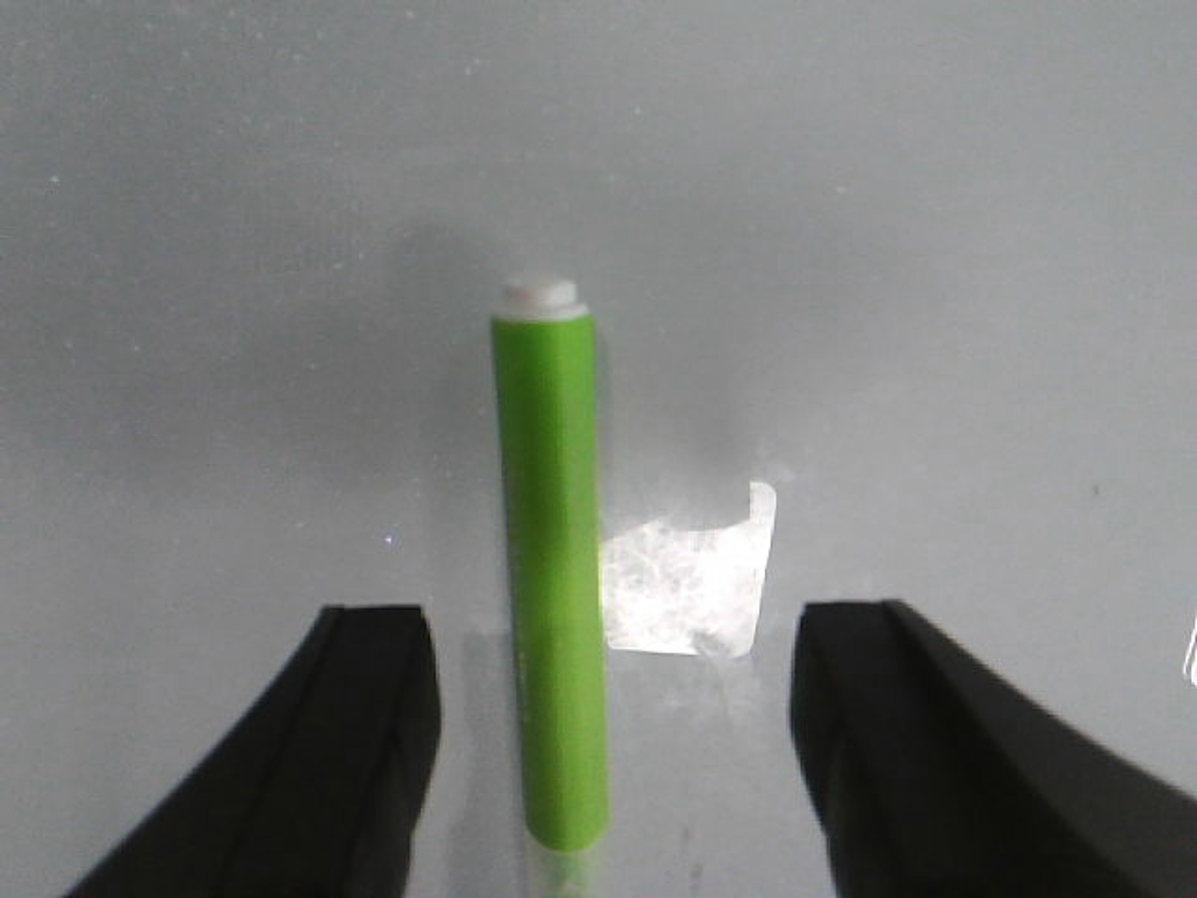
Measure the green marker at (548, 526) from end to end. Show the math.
True size ≈ 9.8 cm
Endpoints: (541, 281), (558, 850)
Size in pixels = √((558 − 541)² + (850 − 281)²) = 569 px
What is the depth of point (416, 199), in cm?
14.5
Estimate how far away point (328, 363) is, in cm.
15.0
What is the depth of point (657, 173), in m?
0.146
